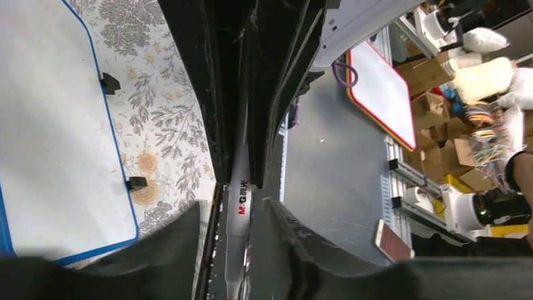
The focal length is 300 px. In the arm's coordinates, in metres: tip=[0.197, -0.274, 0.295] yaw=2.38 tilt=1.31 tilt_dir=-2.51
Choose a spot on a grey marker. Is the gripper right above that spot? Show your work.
Grey marker: pixel (239, 209)
Spot straight below the gripper: (235, 207)
Gap right in the image ~ -0.007 m
Gap up in the image ~ -0.005 m
Image right, in the arm's axes = (cos(yaw), sin(yaw)) = (cos(2.38), sin(2.38)) = (-0.724, 0.690)
Image up, in the arm's axes = (-sin(yaw), cos(yaw)) = (-0.690, -0.724)
Move = gap right * image right + gap up * image up = -0.007 * (-0.724, 0.690) + (-0.005) * (-0.690, -0.724) = (0.009, -0.001) m
New position = tip + move = (0.197, -0.274) + (0.009, -0.001) = (0.206, -0.275) m
Length of the move = sqrt(0.009**2 + (-0.001)**2) = 0.009 m
Lined up (within 0.02 m)? 0.009 < 0.02, so yes
